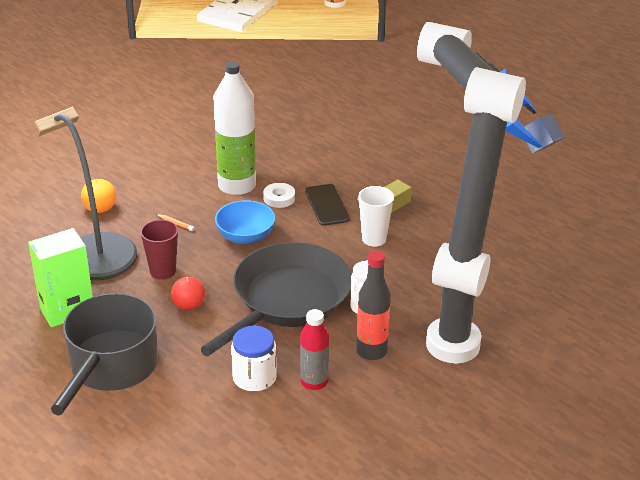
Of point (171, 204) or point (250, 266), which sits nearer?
point (250, 266)

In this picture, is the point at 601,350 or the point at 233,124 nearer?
the point at 601,350

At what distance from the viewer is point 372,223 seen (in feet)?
8.142

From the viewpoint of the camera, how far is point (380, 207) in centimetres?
245.1

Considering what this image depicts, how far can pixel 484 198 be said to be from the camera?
6.824ft

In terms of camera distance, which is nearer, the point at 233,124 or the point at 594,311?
the point at 594,311

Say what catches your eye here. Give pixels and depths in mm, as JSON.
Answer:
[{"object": "cup", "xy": [375, 214], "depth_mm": 2463}, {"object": "phone", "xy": [327, 204], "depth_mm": 2633}]

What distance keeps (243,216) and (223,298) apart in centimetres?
26.2

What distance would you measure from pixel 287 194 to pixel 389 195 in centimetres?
26.6

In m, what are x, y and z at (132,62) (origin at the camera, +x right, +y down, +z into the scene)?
(-0.504, -0.477, 3.156)

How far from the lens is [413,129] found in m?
2.903

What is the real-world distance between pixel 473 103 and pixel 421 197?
0.669m

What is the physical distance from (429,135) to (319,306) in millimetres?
705

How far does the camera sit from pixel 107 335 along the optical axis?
228.5cm

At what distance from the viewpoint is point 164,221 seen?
2413mm

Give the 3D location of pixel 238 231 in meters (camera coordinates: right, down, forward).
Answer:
(-0.178, -0.019, 2.556)

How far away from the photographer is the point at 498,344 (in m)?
2.283

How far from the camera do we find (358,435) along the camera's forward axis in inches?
82.25
